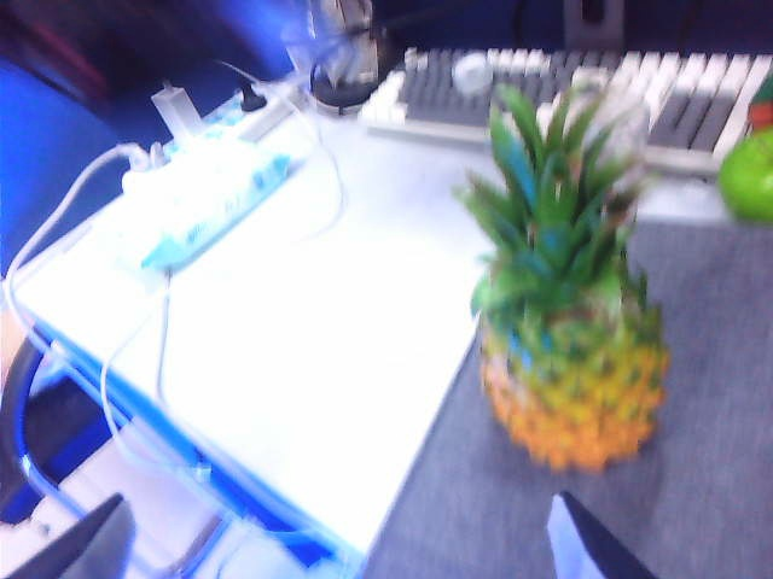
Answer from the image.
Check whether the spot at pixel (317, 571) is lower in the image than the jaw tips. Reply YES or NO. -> YES
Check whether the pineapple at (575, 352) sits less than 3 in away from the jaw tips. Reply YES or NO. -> NO
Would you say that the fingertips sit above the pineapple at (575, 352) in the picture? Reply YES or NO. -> NO
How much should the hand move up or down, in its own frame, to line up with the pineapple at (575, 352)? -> down: 3.3 in
